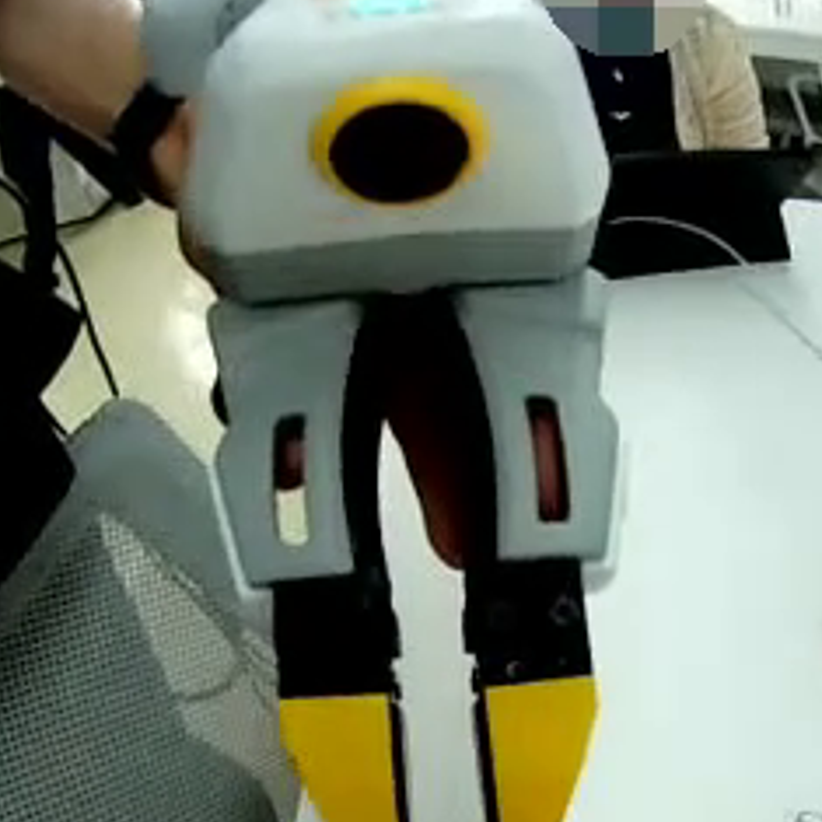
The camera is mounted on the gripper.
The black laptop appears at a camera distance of 56.5 centimeters.
